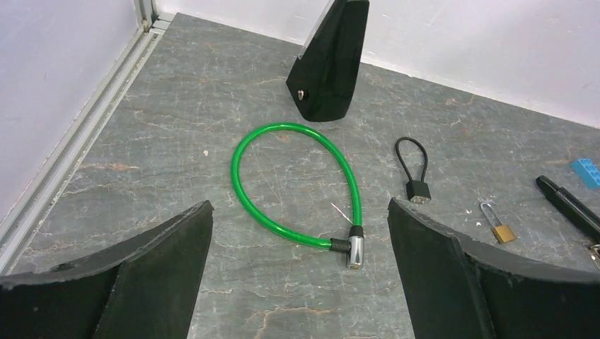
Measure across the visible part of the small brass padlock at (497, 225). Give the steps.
Real size ≈ 7.2 cm
Opposite edges: (483, 203), (508, 241)
Size in pixels = √((508 - 483)² + (241 - 203)²) = 45 px
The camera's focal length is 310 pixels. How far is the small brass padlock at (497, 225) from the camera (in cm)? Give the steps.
Depth = focal length · real size / size in pixels = 310 · 7.2 / 45 = 49.6 cm
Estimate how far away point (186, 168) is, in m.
0.43
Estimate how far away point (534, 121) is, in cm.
71.0
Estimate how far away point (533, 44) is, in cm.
63.0
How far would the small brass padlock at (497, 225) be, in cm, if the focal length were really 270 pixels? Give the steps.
Depth = focal length · real size / size in pixels = 270 · 7.2 / 45 = 43.2 cm
